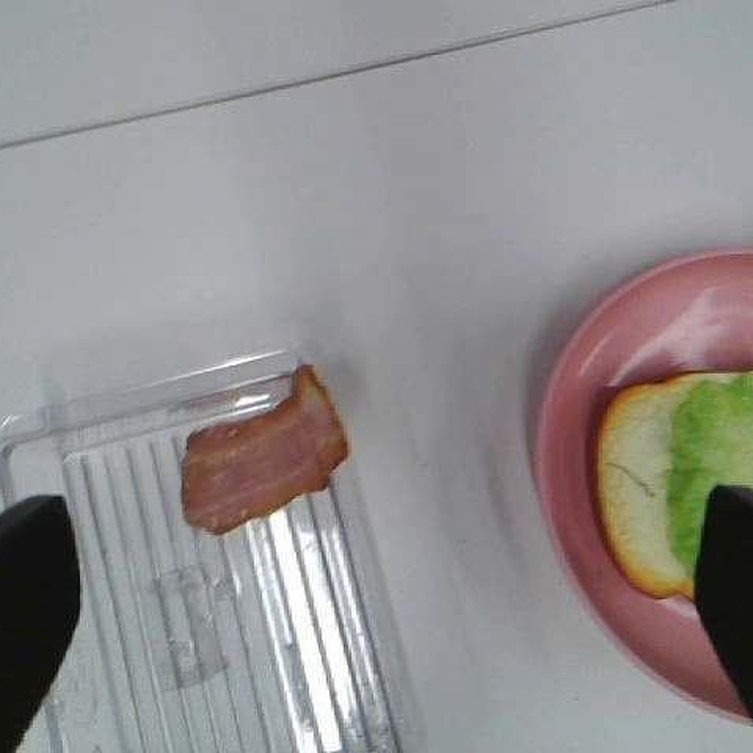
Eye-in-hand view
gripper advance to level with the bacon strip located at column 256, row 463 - 21.8 cm.
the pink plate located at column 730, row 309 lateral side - Right.
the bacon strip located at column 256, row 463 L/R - Left.
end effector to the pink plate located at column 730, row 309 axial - 25.3 cm.
